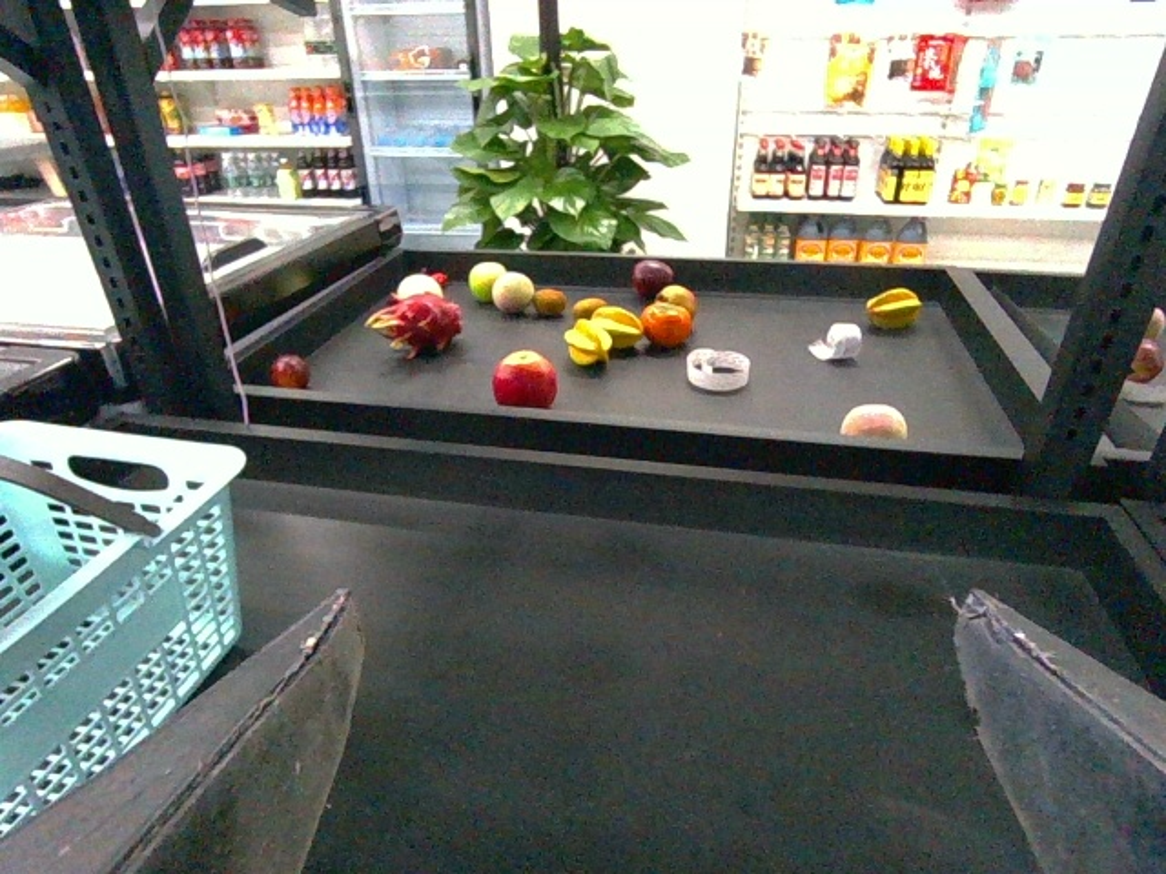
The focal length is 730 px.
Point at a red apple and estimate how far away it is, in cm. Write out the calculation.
Pixel: (523, 374)
Edge pixels: (492, 378), (556, 378)
Size in pixels = 556 − 492 = 64 px
True size ≈ 9.3 cm
Depth = focal length × true size / size in pixels = 730 × 9.3 / 64 = 106.1 cm
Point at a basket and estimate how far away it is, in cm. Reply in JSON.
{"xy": [119, 619], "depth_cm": 50.9}
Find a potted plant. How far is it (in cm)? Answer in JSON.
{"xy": [520, 199], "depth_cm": 228.6}
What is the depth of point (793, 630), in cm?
68.5
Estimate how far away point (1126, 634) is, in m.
0.655
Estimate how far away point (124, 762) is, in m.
0.069
